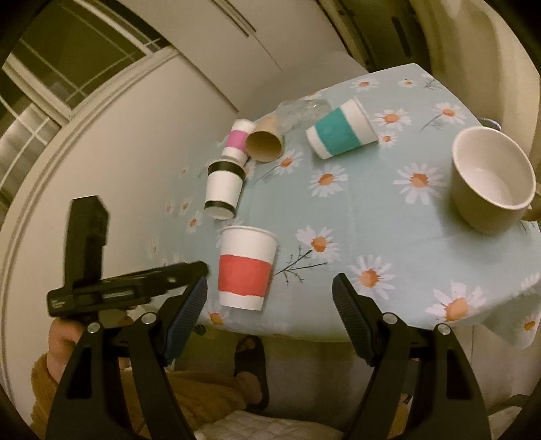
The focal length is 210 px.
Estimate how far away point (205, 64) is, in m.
1.16
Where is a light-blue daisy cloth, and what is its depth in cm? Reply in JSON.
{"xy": [371, 213], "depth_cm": 22.1}
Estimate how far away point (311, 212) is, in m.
0.27
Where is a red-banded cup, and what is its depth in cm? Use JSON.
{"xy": [249, 249], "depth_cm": 22.9}
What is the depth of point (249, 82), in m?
1.30
